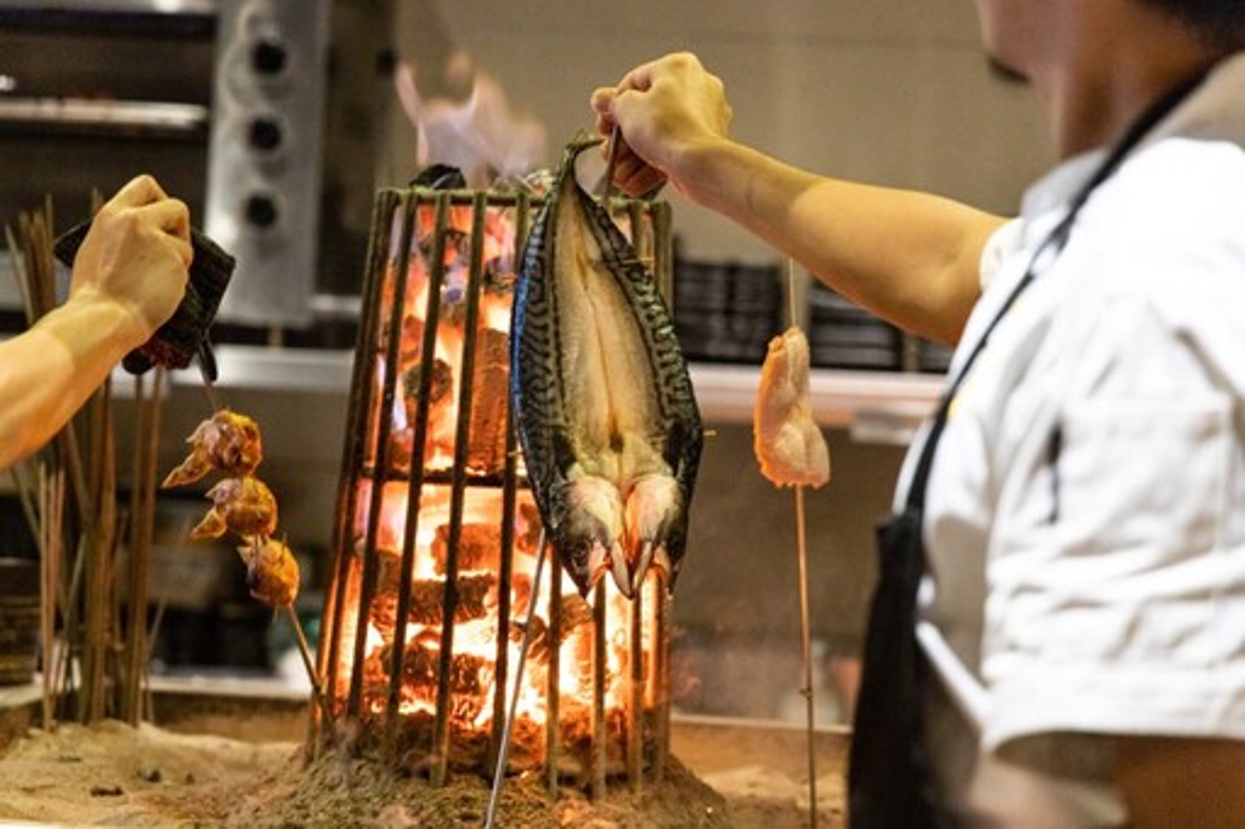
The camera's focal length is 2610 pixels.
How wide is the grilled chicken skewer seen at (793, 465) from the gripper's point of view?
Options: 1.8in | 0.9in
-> 1.8in
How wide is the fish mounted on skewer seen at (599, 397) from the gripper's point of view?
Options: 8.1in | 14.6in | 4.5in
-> 4.5in
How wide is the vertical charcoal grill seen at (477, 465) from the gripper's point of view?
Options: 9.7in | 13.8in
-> 9.7in
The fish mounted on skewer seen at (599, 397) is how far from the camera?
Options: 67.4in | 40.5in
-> 67.4in
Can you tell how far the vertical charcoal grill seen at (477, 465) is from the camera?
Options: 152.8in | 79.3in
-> 79.3in
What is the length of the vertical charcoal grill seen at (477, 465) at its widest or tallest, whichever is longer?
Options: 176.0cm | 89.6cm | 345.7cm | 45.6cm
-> 45.6cm
